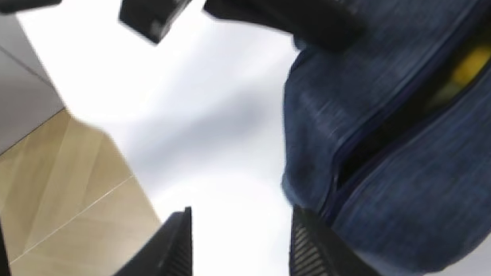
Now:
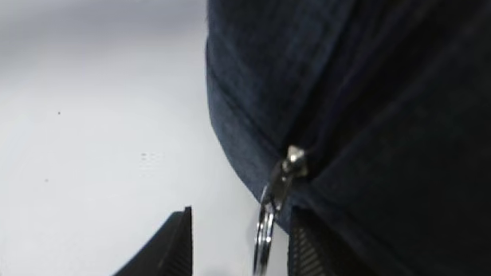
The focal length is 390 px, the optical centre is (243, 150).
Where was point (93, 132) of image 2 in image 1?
[215, 195]
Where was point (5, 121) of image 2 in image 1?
[168, 198]
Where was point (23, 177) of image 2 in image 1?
hidden
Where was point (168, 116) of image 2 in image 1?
[252, 177]
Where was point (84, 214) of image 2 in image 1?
[224, 242]
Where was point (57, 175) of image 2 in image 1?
[204, 223]
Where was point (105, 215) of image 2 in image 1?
[235, 240]
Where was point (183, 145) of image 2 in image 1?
[264, 193]
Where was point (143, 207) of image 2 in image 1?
[252, 232]
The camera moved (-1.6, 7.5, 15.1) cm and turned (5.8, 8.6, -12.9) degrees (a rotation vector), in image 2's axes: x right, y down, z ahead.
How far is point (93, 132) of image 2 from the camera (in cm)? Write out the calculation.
Match in image 1: (215, 195)
Lens distortion: small
With the camera's turn undone = (215, 195) rotated by (-5.8, -8.6, 12.9) degrees = (140, 222)
Shift in y = 222 − 132 = 90 px
Pixels from centre = 222 − 150 = 72 px
Depth = (focal length × move down − pixels from centre × move ahead) ÷ shift = (390 × 7.5 − 72 × 15.1) ÷ 90 = (2925 − 1087.2) ÷ 90 = 1837.8 ÷ 90 = 20.4 cm
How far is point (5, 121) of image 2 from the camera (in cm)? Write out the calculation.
Match in image 1: (168, 198)
Lens distortion: small
With the camera's turn undone = (168, 198) rotated by (-5.8, -8.6, 12.9) degrees = (90, 215)
Shift in y = 215 − 121 = 94 px
Pixels from centre = 215 − 150 = 65 px
Depth = (focal length × move down − pixels from centre × move ahead) ÷ shift = (390 × 7.5 − 65 × 15.1) ÷ 94 = (2925 − 981.5) ÷ 94 = 1943.5 ÷ 94 = 20.7 cm
